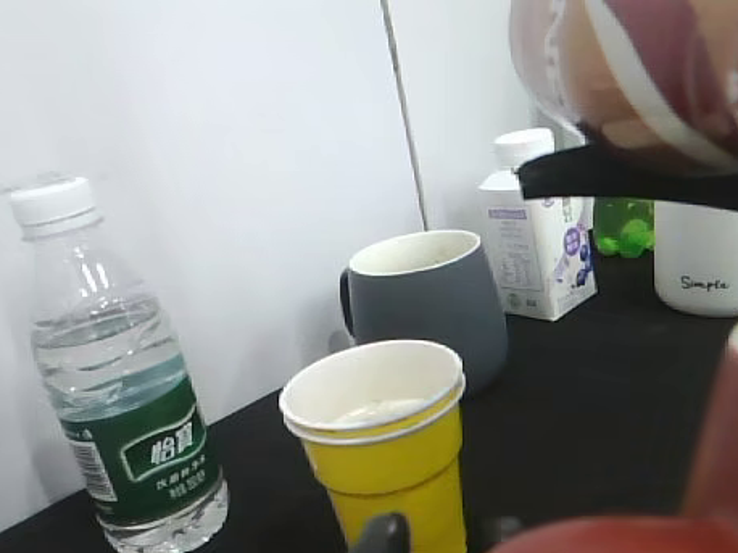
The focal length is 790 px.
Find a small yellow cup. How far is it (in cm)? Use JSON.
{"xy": [384, 460], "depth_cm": 28.7}
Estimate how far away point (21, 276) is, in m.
0.408
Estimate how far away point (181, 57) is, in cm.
44.8
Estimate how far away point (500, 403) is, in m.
0.447
